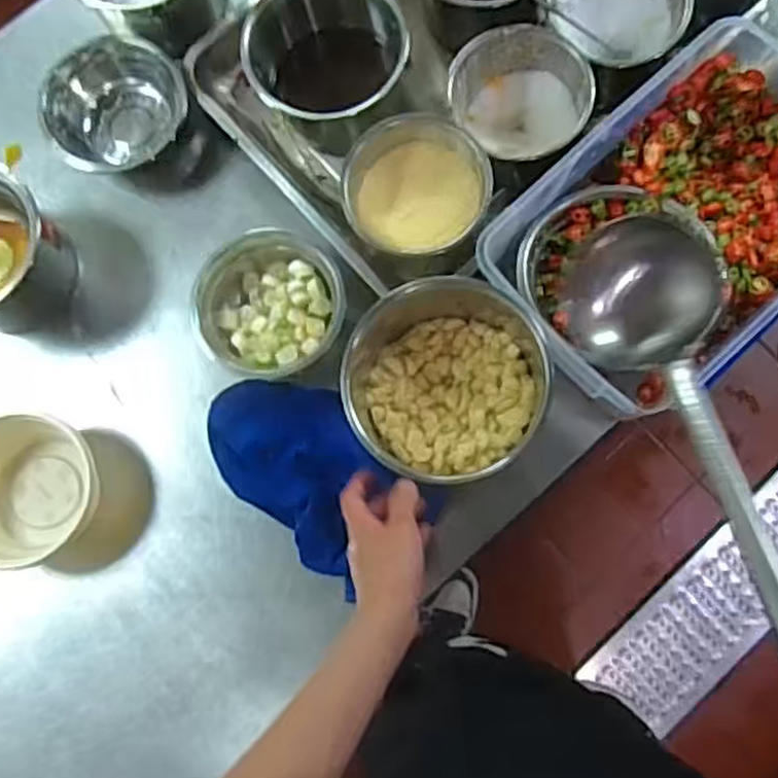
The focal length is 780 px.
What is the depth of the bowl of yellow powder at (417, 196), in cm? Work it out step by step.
Endpoints: (408, 114), (408, 280)
Actual span: about 16.7 cm
Apparent span = 280 - 114 = 166 px
Distance from the camera = focal length * actual span / apparent span = 780 * 16.7 / 166 = 78.5 cm
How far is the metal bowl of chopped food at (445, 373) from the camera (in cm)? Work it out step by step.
Endpoints: (444, 276), (444, 494)
Actual span: about 20.3 cm
Apparent span = 494 - 276 = 218 px
Distance from the camera = focal length * actual span / apparent span = 780 * 20.3 / 218 = 72.6 cm
